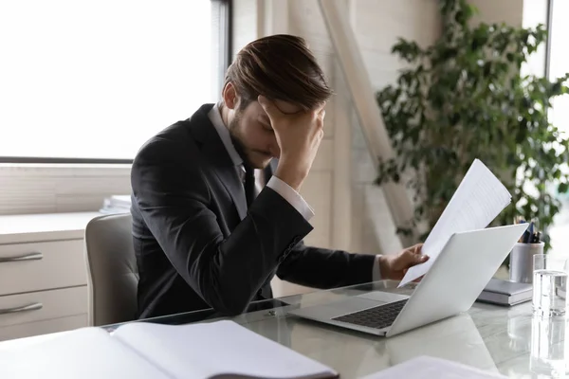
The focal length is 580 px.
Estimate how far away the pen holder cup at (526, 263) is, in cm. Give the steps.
Endpoints: (526, 243), (526, 283)
Physical size ≈ 8.7 cm
Size in the image = 283 - 243 = 40 px
Distance = focal length * physical size / size in the image = 580 * 8.7 / 40 = 126.2 cm
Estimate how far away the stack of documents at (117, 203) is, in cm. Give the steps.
Endpoints: (99, 210), (130, 209)
Physical size ≈ 11.7 cm
Size in the image = sqrt((130 - 99)^2 + (210 - 209)^2) = 31 px
Distance = focal length * physical size / size in the image = 580 * 11.7 / 31 = 218.9 cm
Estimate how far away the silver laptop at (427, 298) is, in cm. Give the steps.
Endpoints: (322, 322), (528, 225)
Physical size ≈ 37.7 cm
Size in the image = sqrt((528 - 322)^2 + (322 - 225)^2) = 228 px
Distance = focal length * physical size / size in the image = 580 * 37.7 / 228 = 95.9 cm
